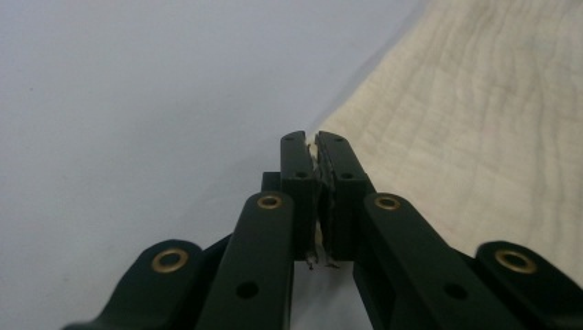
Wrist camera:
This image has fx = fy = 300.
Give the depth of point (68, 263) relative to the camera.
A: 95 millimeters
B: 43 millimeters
A

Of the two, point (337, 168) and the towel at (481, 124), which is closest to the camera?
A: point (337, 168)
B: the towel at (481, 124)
A

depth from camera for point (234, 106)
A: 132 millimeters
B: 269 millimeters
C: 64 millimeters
A

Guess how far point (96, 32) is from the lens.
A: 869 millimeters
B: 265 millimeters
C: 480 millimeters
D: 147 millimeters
D

